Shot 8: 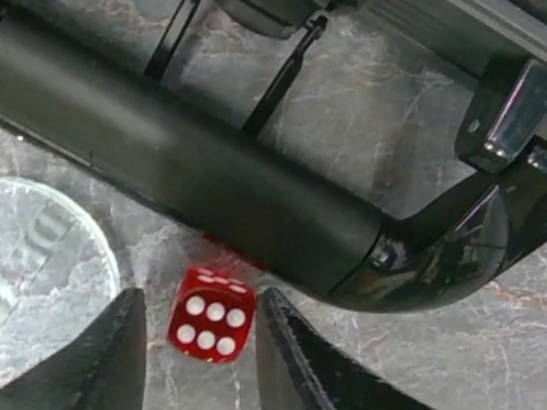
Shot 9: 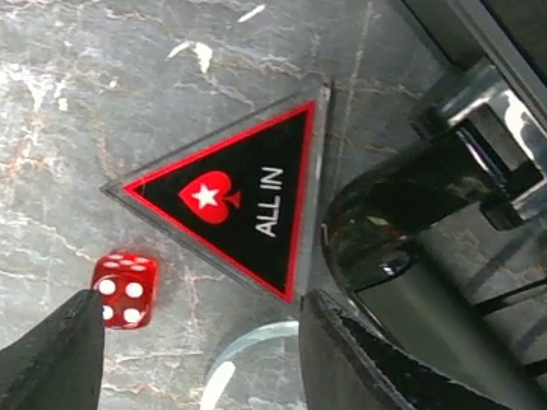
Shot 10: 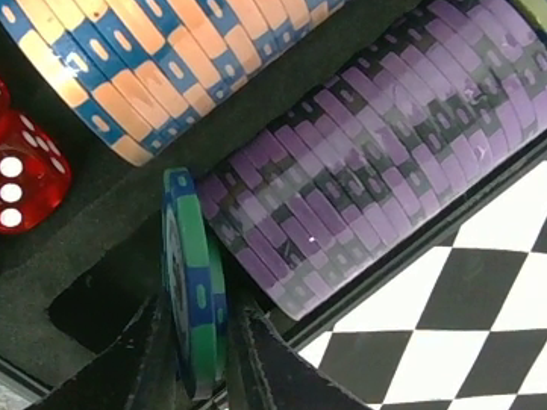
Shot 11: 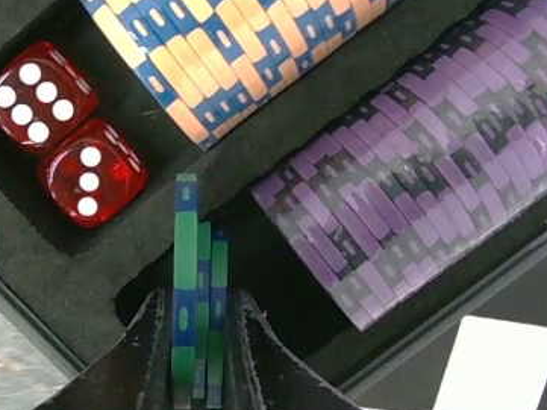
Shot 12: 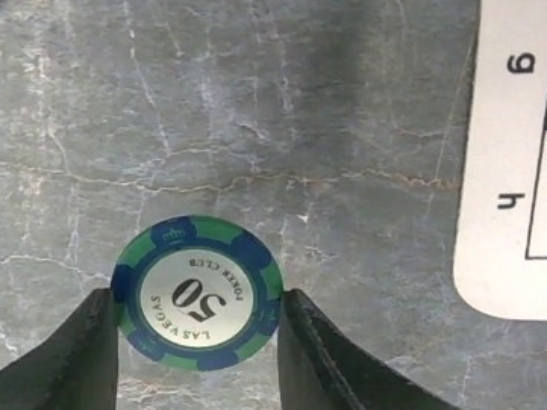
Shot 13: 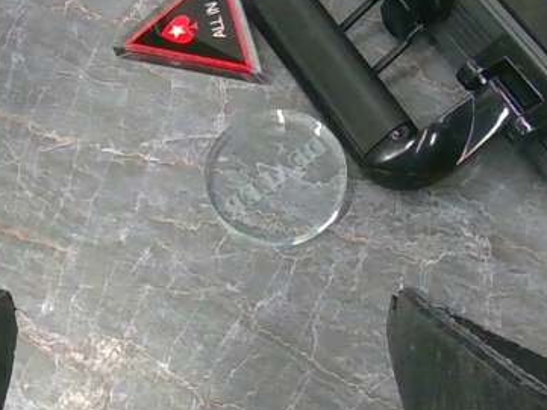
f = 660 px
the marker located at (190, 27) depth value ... 294mm
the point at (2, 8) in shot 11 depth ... 117mm
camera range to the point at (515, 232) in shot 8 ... 130mm
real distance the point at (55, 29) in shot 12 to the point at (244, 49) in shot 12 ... 51mm
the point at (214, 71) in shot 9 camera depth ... 184mm
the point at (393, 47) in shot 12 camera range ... 172mm
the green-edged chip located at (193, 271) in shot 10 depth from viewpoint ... 110mm
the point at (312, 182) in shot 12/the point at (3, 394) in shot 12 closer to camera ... the point at (3, 394) in shot 12
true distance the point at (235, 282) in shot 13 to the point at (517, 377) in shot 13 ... 171mm
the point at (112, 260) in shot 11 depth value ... 131mm
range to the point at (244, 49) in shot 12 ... 172mm
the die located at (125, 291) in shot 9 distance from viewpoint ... 189mm
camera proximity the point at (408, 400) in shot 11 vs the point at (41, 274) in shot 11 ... the point at (41, 274) in shot 11
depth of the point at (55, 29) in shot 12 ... 170mm
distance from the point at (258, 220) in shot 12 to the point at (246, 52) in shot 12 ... 48mm
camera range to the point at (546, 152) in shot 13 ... 249mm
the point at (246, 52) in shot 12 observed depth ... 173mm
